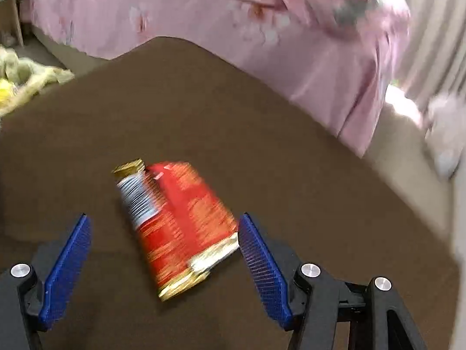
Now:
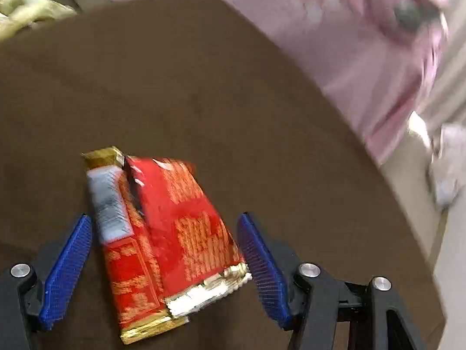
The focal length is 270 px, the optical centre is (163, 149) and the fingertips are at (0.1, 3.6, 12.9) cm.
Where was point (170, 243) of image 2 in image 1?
[185, 218]
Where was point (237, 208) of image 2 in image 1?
[238, 209]
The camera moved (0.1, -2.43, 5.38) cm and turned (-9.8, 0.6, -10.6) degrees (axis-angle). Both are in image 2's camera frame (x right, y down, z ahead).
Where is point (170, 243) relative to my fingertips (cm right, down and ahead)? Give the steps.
Same point in image 1: (185, 218)
Lens distortion: small
Corrected for the turn = (185, 218) rotated by (9.8, -0.6, 10.6) degrees = (173, 173)
Parallax in y = 173 - 243 = -70 px
Pixels from centre = 173 - 149 = 24 px
Depth = (focal length * move down - pixels from centre * move ahead) / parallax = (270 * (-2.43) - 24 * 5.38) / (-70) = (-656.1 - 129.12) / (-70) = -785.22 / (-70) = 11.2 cm
Right of the camera ≈ 0.3 cm
Down from the camera ≈ 4.1 cm
From the fingertips = (right, down, depth) - fingertips = (0.3, 4.1, 11.2) - (0.1, 3.6, 12.9) = (0.2, 0.5, -1.7) cm
Is that point where the fingertips would close? yes
